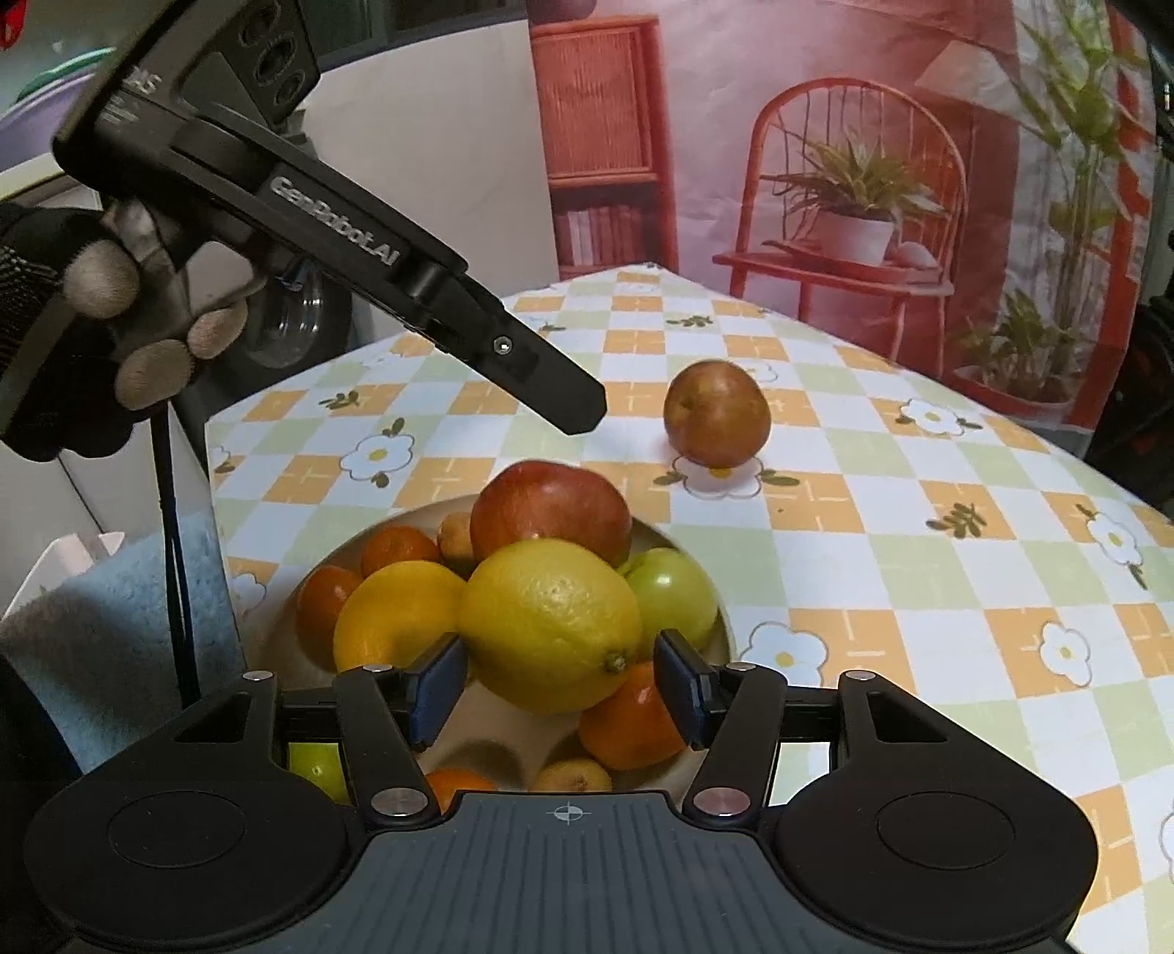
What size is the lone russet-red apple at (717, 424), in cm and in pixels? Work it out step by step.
Physical size ~ 6.4 cm
Edges: (702, 361), (729, 469)
Apparent size = sqrt((729 - 702)**2 + (469 - 361)**2) = 111 px
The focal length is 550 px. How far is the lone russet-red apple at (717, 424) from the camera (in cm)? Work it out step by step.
Distance = focal length * physical size / apparent size = 550 * 6.4 / 111 = 31.7 cm
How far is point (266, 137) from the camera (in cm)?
8.7
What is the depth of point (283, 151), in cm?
8.9
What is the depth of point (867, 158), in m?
0.653
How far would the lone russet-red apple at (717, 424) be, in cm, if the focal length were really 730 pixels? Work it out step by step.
Distance = focal length * physical size / apparent size = 730 * 6.4 / 111 = 42.1 cm
